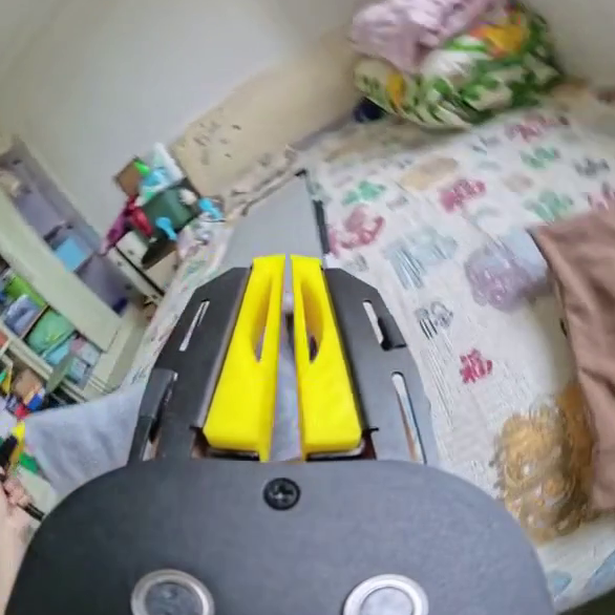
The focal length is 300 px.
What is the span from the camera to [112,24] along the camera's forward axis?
1.595 metres

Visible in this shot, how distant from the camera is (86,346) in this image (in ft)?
9.490

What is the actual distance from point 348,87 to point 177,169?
181.0 centimetres

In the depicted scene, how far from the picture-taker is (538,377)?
0.429 metres

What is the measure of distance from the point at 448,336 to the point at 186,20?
3.138 metres

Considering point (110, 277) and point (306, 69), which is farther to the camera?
point (110, 277)

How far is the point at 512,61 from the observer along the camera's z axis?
91.1 cm

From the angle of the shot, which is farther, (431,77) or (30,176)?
(30,176)

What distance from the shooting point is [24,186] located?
7.952ft

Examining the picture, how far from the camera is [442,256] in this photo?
0.743 m

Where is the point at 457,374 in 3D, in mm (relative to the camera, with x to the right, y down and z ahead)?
(283, 131, 529)

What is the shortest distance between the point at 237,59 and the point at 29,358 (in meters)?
3.567

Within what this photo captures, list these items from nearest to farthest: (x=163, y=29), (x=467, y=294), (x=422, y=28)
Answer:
(x=467, y=294) → (x=422, y=28) → (x=163, y=29)

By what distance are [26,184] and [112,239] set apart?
171.6 centimetres

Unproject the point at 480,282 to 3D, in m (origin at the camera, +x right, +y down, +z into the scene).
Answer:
(0.397, -0.047, 0.625)

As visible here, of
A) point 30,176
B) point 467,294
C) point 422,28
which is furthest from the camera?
point 30,176

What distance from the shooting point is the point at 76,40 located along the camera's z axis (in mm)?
1595

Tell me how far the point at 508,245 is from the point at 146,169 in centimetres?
298.0

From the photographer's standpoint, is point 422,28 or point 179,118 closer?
point 422,28

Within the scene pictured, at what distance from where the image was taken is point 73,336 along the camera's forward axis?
2.777m

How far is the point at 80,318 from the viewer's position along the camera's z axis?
9.316 ft

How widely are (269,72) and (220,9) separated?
782mm

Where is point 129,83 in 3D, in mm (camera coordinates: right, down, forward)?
(-1711, -2131, 2021)
